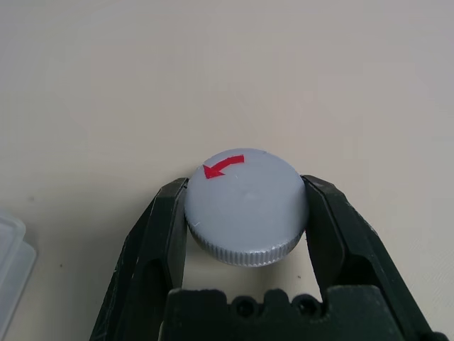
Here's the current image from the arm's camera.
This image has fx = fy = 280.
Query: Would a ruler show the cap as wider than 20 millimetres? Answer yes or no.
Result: yes
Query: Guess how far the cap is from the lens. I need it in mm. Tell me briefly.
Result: The range from the camera to the cap is 106 millimetres.
